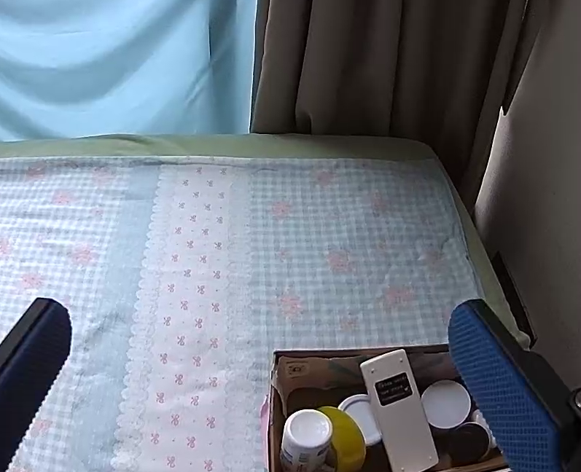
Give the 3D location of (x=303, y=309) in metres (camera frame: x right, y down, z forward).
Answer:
(0.021, 0.114, 0.680)

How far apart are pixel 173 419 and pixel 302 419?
21.5 centimetres

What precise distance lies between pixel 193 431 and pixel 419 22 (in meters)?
0.851

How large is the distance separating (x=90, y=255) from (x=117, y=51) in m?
0.589

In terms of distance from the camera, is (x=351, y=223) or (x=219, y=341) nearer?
(x=219, y=341)

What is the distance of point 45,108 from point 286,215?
81.4 centimetres

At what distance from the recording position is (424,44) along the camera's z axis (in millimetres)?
866

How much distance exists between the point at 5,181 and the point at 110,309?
1.431 ft

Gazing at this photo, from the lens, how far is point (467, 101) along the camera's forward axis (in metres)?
0.906

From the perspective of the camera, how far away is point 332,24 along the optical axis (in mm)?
805

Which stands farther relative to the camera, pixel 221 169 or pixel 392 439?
pixel 221 169

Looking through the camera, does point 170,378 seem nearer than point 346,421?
No

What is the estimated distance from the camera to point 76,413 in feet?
1.775

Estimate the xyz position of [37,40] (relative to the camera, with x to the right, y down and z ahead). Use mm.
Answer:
(-664, -499, 954)

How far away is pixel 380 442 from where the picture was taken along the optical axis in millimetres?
535

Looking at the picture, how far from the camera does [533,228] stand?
2.786ft

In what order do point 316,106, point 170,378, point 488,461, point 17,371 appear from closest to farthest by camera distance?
point 17,371 < point 488,461 < point 170,378 < point 316,106

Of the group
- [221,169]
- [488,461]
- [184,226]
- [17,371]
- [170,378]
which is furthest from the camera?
[221,169]

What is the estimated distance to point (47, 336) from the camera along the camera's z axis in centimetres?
9.8

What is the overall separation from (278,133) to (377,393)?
687mm

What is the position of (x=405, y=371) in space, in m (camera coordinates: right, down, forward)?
(0.137, 0.163, 0.505)

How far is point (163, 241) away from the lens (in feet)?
2.477

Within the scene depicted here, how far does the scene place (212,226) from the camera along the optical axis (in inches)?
30.90
